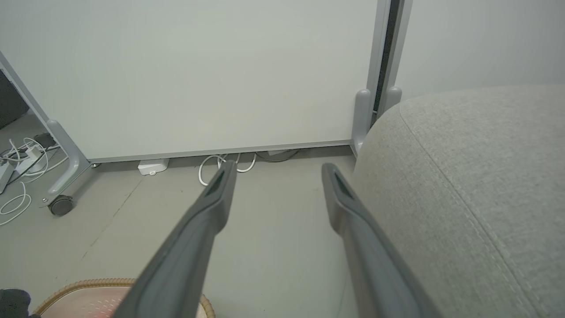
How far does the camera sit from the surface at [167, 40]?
Close to 51 cm.

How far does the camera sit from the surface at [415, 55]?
Close to 52 cm.

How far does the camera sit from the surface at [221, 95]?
Close to 60 cm.

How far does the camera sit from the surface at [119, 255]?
Close to 53 cm.

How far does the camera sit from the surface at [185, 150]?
Close to 72 cm.

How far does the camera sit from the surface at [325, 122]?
Close to 64 cm.

